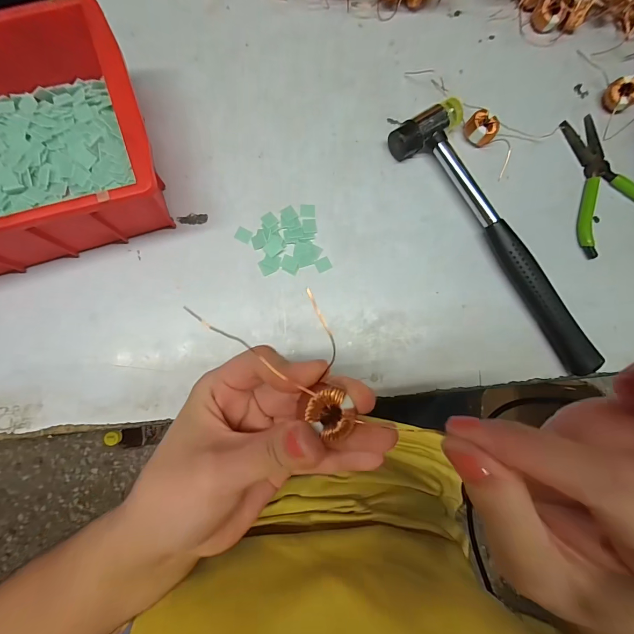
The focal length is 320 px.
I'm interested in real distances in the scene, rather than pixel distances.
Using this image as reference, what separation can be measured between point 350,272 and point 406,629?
22.3 cm

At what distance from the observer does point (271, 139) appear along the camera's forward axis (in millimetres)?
261

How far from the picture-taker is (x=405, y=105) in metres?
0.276

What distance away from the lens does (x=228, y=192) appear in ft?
0.830

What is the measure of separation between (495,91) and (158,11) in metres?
0.291

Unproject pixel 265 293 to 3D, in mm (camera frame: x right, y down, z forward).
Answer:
(-40, -18, 248)

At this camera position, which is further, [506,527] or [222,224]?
[222,224]

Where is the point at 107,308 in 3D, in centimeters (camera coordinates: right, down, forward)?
(-15.2, -0.6, 23.4)

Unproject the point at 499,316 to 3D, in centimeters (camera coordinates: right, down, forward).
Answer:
(14.4, -0.1, 25.5)

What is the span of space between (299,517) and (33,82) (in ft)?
1.235

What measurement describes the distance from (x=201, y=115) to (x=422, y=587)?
36.4 centimetres

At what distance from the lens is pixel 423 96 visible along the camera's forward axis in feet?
0.912

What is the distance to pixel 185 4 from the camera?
26.8cm

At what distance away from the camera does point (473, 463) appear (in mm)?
108

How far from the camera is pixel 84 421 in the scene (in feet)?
0.741

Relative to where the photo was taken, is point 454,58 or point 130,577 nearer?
point 130,577

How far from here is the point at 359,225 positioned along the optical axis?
26.1 cm

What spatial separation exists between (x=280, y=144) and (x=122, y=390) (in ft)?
0.731

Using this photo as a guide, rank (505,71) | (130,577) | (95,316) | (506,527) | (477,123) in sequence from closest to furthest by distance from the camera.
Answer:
(506,527), (130,577), (95,316), (477,123), (505,71)

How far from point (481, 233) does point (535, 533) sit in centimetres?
21.2

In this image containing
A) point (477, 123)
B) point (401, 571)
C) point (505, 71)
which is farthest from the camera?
point (505, 71)

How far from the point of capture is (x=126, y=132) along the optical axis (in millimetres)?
189

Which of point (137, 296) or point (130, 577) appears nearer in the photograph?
point (130, 577)
